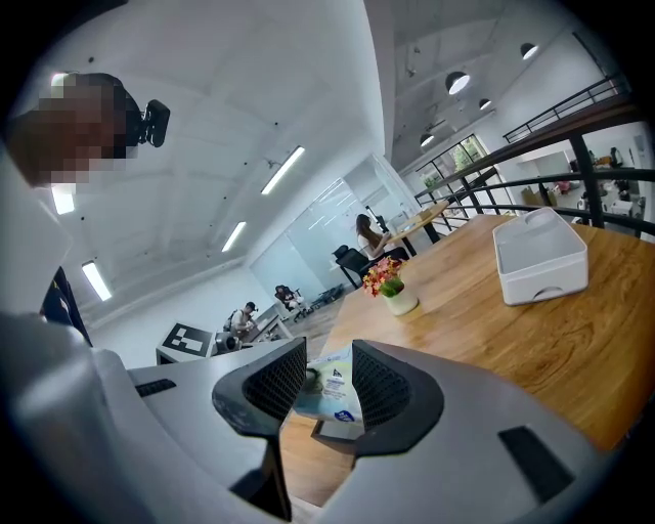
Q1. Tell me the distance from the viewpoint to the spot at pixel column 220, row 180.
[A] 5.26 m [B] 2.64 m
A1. B

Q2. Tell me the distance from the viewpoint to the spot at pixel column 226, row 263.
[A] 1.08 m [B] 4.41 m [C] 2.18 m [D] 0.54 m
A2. B

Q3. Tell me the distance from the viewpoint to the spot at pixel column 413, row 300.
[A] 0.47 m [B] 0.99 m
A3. A

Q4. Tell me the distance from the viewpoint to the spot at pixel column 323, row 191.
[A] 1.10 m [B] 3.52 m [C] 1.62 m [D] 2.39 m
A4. B

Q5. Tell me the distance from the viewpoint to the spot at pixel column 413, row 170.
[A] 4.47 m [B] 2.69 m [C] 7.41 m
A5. A

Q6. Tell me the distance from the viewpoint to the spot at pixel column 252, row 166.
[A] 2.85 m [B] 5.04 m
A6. A

